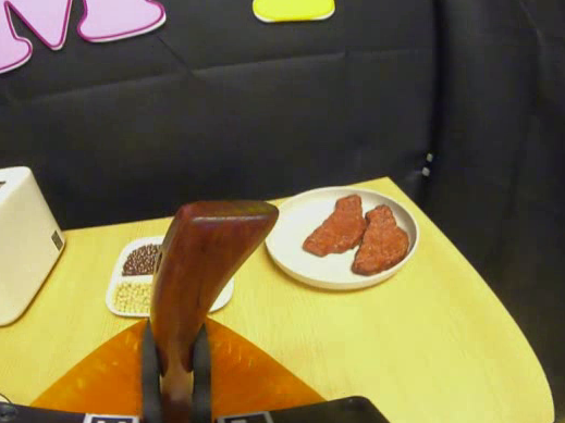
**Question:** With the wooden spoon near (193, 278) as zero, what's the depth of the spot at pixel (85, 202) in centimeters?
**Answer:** ~50.9 cm

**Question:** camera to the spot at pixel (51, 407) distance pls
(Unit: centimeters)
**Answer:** ~6.7 cm

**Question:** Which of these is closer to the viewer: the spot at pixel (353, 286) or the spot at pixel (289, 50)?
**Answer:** the spot at pixel (353, 286)

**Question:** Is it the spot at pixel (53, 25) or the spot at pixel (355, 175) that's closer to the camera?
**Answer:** the spot at pixel (53, 25)

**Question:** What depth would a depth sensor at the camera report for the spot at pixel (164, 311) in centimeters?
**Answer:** ~10.3 cm

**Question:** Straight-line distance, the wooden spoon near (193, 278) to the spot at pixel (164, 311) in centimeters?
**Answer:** ~1.9 cm

